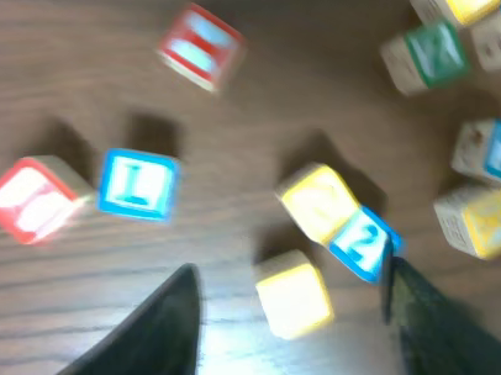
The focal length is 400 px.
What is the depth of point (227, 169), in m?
0.228
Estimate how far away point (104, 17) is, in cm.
21.8
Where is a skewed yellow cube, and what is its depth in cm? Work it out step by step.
Position in the image: (291, 289)
Opposite edges: (263, 306), (323, 284)
Span in the image = √((323 - 263)² + (306 - 284)²) = 64 px
Actual span ≈ 3.2 cm
Depth = focal length · actual span / span in the image = 400 · 3.2 / 64 = 20.0 cm
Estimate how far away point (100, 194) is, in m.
0.189
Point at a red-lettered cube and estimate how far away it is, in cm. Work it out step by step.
Position in the image: (36, 196)
Opposite edges: (8, 170), (63, 225)
Span in the image = √((63 - 8)² + (225 - 170)²) = 78 px
Actual span ≈ 3.5 cm
Depth = focal length · actual span / span in the image = 400 · 3.5 / 78 = 17.9 cm
